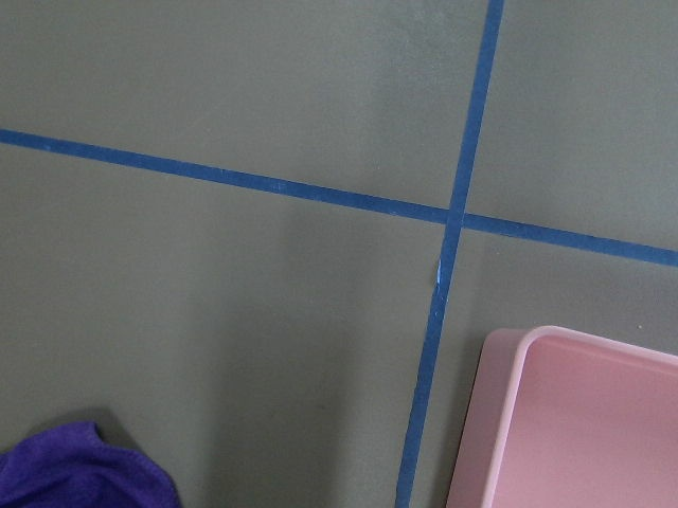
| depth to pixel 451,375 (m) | 0.32 |
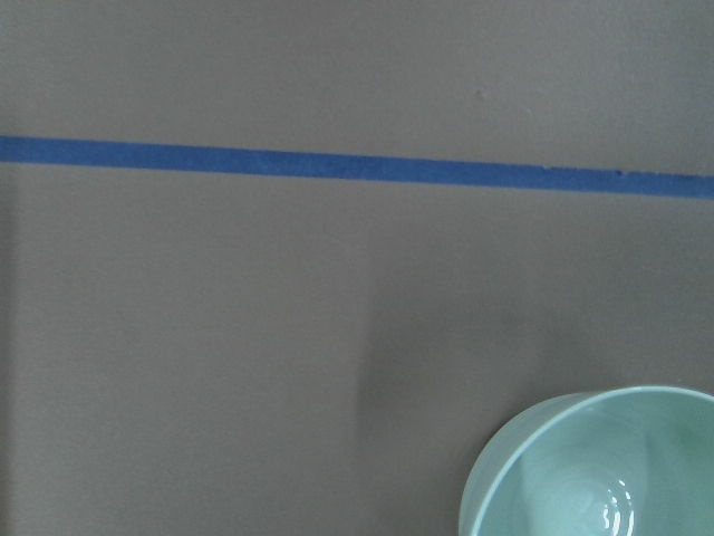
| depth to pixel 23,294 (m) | 0.19 |
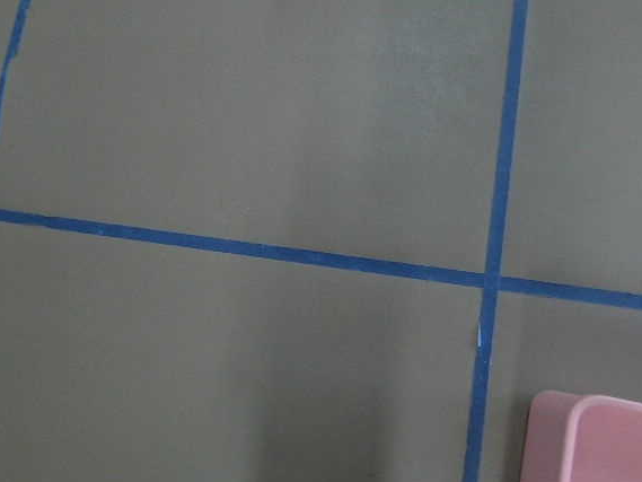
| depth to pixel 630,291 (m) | 0.34 |
